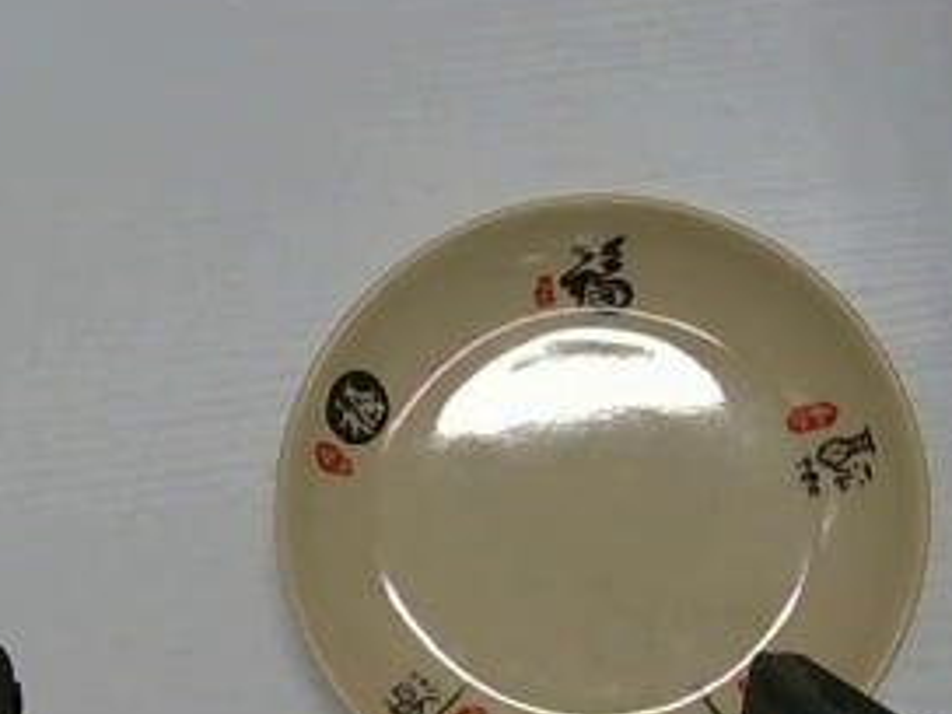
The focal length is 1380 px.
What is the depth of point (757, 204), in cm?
34.6
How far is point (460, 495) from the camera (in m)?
0.34
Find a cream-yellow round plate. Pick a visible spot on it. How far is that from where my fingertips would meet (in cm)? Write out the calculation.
Where the fingertips would meet: at (368, 682), depth ≈ 14.9 cm
Cream-yellow round plate: at (603, 460), depth ≈ 33.6 cm
Ahead = object depth - fingertip depth = 33.6 - 14.9 = 18.7 cm
Right of the fingertips ≈ 5.1 cm
Down from the fingertips ≈ -3.3 cm
Total distance = sqrt(ahead^2 + right^2 + down^2) = sqrt(18.7^2 + 5.1^2 + (-3.3)^2) = 19.7 cm
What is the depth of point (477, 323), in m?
0.34
